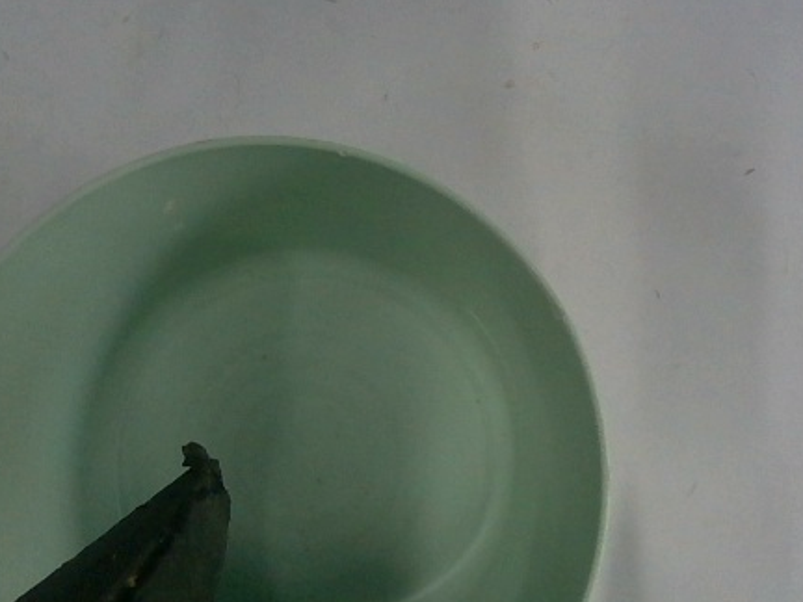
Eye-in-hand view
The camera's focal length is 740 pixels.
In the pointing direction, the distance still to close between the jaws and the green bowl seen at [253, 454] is 5.0 centimeters.
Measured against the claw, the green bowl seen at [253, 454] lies left.
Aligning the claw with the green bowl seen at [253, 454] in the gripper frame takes 5.8 centimeters to the left and 3.8 centimeters down.
